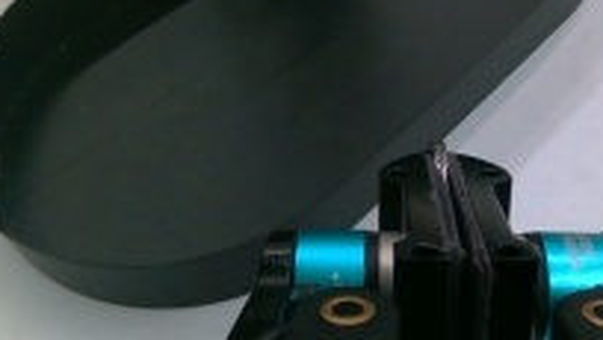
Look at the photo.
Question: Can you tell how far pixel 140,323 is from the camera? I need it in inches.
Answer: Its depth is about 8.0 in.

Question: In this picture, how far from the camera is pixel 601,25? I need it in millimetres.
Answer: Roughly 261 mm from the viewpoint.

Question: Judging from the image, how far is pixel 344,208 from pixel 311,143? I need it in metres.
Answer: 0.044 m or so.

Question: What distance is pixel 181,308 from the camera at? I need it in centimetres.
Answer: Roughly 20.6 cm from the viewpoint.

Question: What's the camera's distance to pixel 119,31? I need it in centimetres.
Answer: Pixel 119,31 sits about 27.8 cm away.

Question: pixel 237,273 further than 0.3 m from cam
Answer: no

